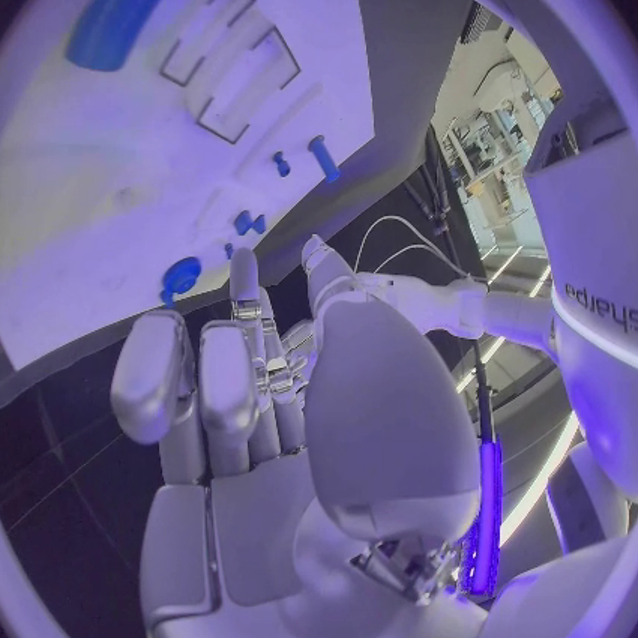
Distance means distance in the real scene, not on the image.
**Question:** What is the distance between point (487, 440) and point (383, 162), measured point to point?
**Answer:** 68.6 centimetres

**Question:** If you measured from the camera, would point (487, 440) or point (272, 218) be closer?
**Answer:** point (272, 218)

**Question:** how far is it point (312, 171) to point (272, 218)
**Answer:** 9.4 centimetres

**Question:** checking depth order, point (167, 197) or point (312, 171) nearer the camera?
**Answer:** point (167, 197)

